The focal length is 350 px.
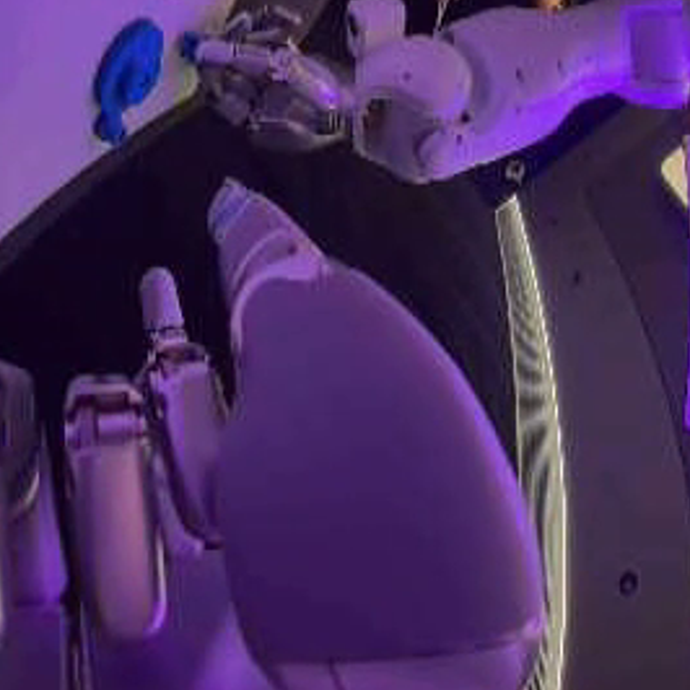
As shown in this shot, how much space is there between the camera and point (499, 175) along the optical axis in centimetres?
253.4

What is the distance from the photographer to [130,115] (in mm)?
232

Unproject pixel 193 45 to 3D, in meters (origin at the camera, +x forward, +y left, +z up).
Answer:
(0.236, 0.118, 0.209)

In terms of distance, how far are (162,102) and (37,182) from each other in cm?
15.4

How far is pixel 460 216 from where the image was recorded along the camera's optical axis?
2090 millimetres

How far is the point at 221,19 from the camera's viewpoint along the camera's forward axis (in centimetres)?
26.5

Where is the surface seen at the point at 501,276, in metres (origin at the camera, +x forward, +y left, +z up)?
(2.229, -1.051, 0.354)

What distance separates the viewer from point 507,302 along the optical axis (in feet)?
6.824

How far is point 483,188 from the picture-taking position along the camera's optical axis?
258.6 cm

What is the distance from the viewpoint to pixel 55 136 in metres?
0.154

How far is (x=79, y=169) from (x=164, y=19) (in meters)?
0.117

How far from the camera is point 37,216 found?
0.195 metres

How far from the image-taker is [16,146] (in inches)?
4.84

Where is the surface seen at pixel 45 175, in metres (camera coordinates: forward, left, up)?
(0.166, 0.198, 0.097)
